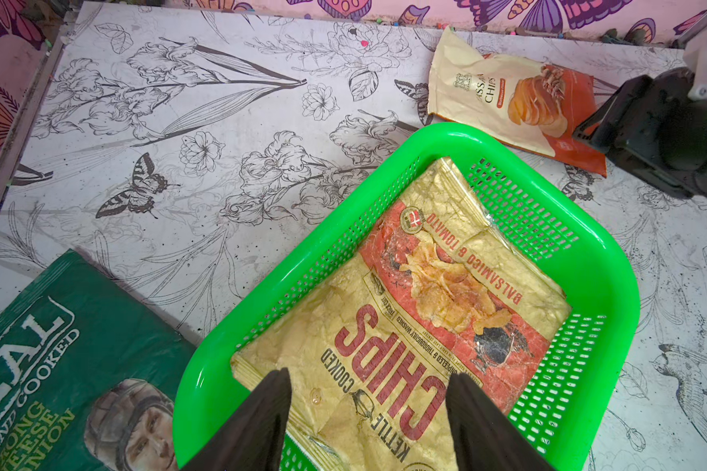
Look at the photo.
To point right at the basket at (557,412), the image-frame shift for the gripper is down.
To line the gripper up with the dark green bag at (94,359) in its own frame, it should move 0.260 metres left and 0.124 metres down.
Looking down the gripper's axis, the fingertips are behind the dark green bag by 0.113 metres.
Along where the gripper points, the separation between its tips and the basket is 0.078 metres.
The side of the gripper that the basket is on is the right.
